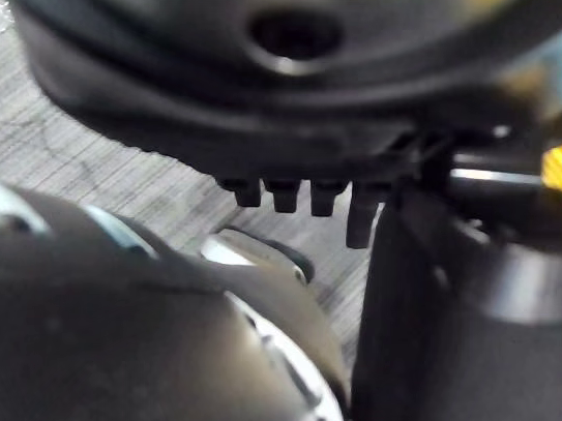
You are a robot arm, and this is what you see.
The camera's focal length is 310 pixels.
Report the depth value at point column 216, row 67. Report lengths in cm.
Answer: 4.7 centimeters.
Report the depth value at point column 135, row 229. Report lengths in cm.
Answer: 8.5 centimeters.
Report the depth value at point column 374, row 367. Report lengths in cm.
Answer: 5.9 centimeters.
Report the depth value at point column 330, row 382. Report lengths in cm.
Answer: 8.3 centimeters.
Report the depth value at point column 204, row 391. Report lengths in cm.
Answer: 5.9 centimeters.
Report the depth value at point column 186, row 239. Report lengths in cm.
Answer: 56.4 centimeters.
